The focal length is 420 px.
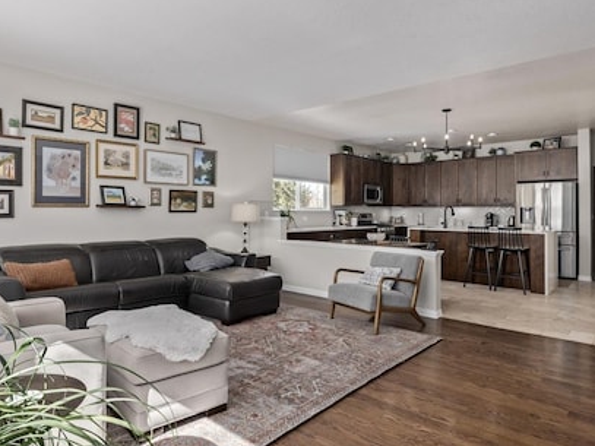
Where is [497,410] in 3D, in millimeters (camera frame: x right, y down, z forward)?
(1229, 1163, 2819)

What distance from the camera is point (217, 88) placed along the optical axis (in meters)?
4.78

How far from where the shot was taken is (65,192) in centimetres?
443

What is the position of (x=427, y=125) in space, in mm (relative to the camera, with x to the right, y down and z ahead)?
(2148, -1663, 7307)

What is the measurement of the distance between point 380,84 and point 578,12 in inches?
72.5

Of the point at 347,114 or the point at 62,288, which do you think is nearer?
the point at 62,288

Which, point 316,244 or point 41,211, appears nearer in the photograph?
point 41,211

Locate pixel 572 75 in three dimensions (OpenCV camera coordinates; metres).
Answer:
(2.94, -1.61, 4.85)

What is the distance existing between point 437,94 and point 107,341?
477 centimetres

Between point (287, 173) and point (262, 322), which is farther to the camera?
point (287, 173)

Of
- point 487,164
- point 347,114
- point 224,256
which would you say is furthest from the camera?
point 487,164

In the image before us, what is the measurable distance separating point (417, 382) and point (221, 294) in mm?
2106

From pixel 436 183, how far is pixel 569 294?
367cm

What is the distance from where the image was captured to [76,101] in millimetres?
4497

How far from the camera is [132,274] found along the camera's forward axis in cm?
463

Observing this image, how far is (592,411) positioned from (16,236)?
197 inches

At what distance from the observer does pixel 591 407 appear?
9.69 ft

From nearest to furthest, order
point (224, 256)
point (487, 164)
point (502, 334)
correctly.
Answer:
point (502, 334)
point (224, 256)
point (487, 164)

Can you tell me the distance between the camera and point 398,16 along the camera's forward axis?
122 inches

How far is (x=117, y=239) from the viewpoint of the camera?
498 centimetres

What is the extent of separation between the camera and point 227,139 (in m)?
6.34

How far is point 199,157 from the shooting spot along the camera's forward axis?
19.4ft

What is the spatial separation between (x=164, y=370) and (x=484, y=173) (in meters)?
8.32
